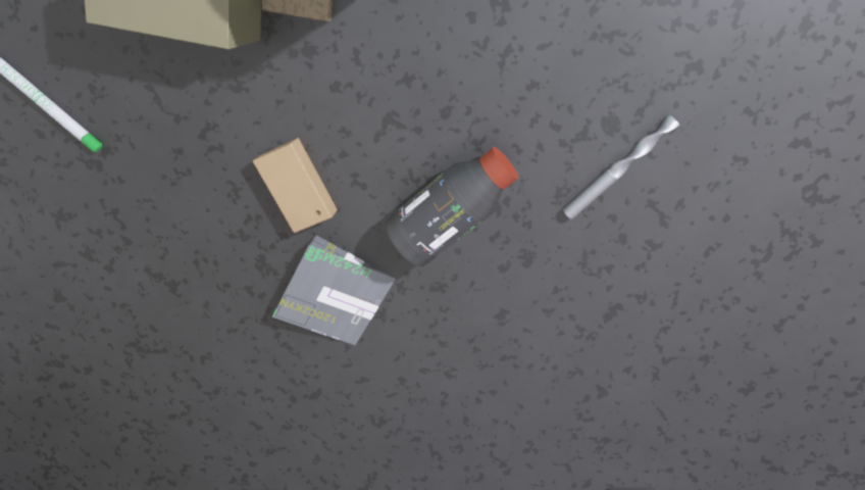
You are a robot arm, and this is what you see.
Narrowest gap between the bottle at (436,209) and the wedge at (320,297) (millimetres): 45
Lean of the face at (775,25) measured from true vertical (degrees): 90
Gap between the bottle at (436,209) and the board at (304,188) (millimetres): 48
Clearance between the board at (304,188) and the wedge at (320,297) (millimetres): 14
